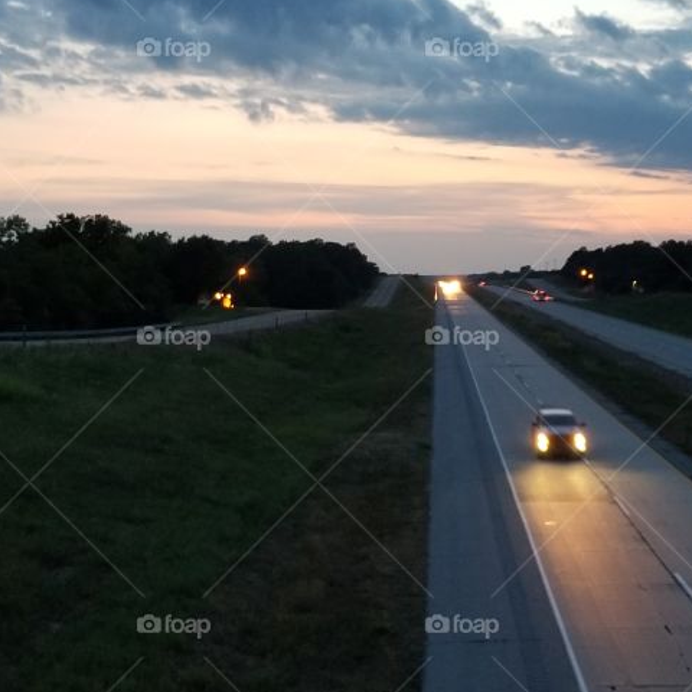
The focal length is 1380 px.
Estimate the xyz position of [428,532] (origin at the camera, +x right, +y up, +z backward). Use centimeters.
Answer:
(142, -318, -2352)

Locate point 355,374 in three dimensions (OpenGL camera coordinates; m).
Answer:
(0.43, -1.25, -61.24)

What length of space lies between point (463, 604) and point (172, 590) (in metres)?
3.81

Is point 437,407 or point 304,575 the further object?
point 437,407

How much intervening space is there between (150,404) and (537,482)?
10459mm

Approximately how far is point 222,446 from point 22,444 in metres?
7.15

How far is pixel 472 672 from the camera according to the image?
14.8 metres

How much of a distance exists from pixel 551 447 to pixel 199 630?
1794cm

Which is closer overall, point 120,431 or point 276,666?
point 276,666

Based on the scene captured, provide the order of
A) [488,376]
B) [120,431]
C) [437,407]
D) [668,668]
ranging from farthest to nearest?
[488,376] > [437,407] > [120,431] > [668,668]

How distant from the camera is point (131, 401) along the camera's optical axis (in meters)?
34.3

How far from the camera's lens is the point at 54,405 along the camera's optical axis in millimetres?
30590

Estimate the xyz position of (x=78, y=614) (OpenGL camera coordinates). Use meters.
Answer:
(-3.23, -3.26, -17.05)

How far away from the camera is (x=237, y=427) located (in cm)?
3534

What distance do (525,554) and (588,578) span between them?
207cm

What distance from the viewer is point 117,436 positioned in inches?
1150

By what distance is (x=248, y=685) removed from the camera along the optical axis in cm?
1452

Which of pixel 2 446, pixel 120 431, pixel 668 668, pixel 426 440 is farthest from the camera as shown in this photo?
pixel 426 440

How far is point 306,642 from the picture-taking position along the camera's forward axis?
16.4 metres

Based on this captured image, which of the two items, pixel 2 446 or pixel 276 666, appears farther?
pixel 2 446

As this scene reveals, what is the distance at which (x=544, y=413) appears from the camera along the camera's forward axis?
113ft

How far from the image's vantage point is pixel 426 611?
1777cm

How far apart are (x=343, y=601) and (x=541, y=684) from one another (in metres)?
4.67
